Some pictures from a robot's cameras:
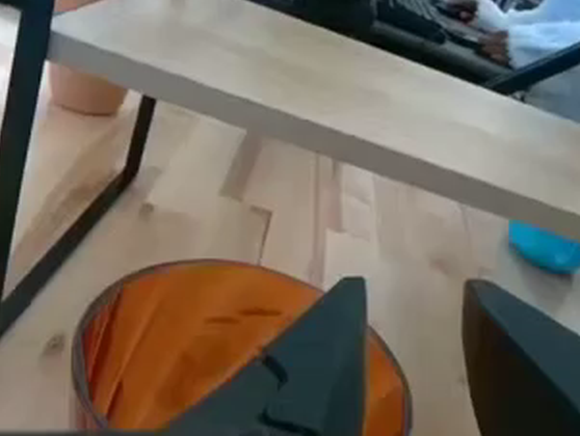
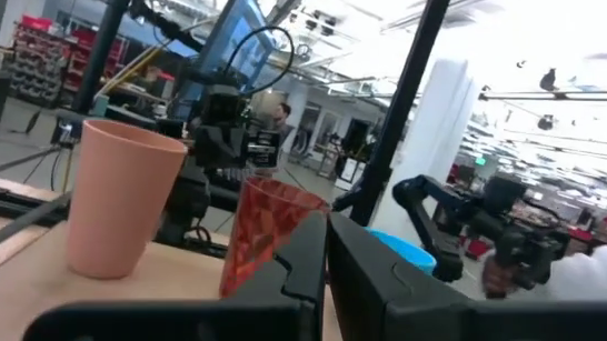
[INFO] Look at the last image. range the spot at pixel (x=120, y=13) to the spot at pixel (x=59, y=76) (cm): 476.1
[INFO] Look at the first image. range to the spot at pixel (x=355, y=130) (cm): 25.3
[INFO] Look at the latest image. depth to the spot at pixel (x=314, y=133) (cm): 513.6
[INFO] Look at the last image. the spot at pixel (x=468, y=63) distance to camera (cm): 381.9
